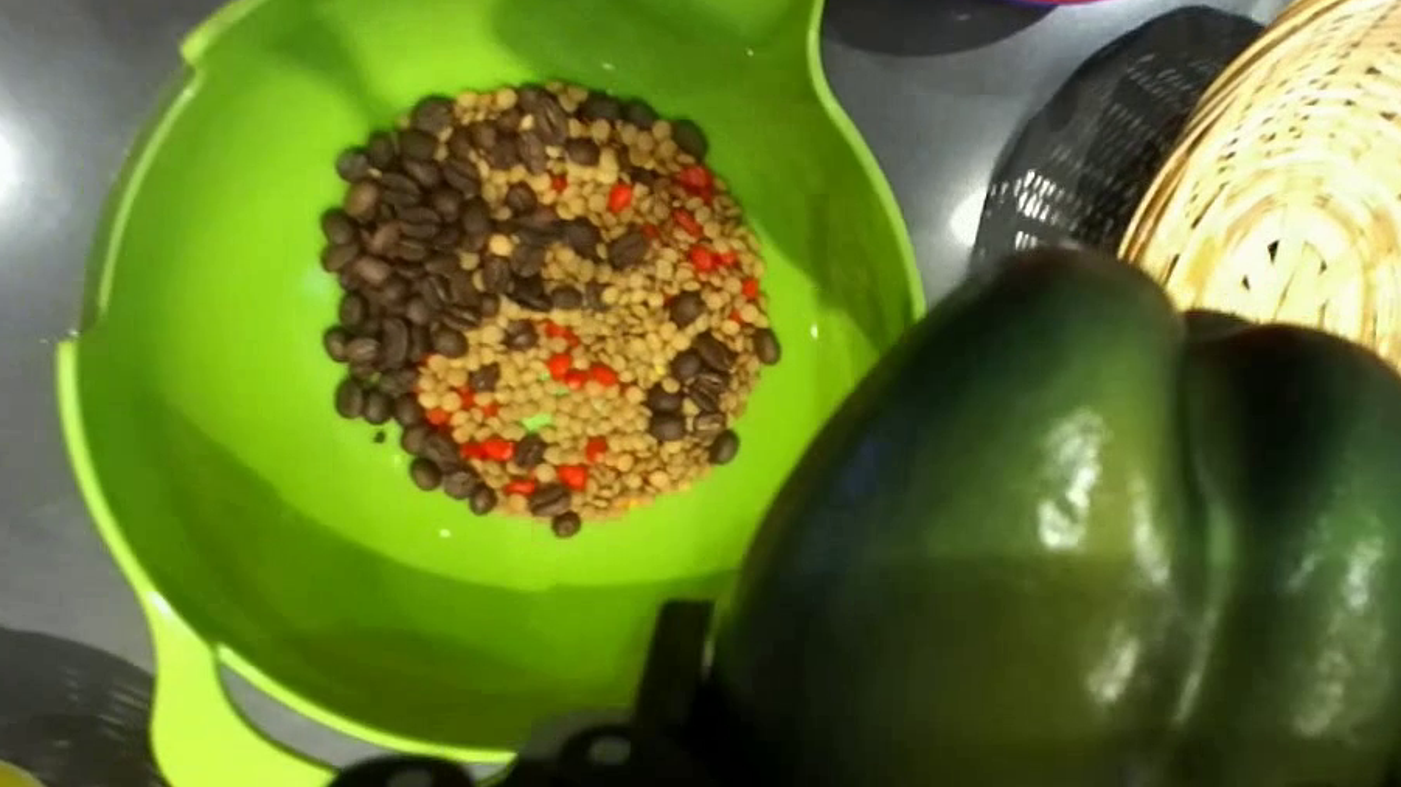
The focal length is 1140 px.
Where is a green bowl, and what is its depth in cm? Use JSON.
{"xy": [427, 624], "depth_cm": 31.3}
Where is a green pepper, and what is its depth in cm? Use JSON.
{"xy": [1077, 632], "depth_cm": 11.3}
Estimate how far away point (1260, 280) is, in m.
0.378
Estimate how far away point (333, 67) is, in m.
0.269
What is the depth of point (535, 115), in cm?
29.2
